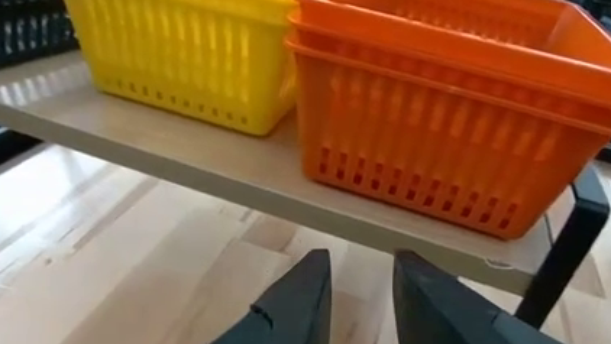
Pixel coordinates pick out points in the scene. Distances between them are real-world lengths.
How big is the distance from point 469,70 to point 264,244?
267 millimetres

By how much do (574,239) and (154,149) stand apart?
165mm

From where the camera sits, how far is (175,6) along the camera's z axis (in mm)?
194

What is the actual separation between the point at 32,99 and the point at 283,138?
11.8cm

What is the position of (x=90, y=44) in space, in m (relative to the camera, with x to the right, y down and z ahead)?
(-0.098, -0.058, 0.221)

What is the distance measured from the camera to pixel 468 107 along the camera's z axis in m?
0.158

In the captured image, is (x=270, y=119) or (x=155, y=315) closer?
(x=270, y=119)

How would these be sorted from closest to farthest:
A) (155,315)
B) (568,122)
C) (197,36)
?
(568,122) → (197,36) → (155,315)

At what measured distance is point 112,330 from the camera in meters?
0.294

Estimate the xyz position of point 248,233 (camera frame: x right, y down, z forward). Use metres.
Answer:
(-0.047, 0.052, 0.393)

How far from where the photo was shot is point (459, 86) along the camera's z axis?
0.154 meters

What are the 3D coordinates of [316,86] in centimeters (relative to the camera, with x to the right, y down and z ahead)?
(0.4, -3.2, 17.4)

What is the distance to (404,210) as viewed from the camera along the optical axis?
19.1 cm

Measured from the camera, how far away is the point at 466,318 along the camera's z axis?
6.9 cm

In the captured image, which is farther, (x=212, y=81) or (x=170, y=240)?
(x=170, y=240)

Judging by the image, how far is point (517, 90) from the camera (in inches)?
5.78

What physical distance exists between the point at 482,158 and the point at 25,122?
0.648 feet

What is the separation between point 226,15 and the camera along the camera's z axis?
7.41 inches

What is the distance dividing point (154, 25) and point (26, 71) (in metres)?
0.093

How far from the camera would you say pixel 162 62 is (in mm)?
213

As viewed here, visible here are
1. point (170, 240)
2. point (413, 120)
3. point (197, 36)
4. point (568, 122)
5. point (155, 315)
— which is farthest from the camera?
point (170, 240)

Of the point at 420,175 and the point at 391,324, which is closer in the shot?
the point at 420,175

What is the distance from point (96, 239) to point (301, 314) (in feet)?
1.088
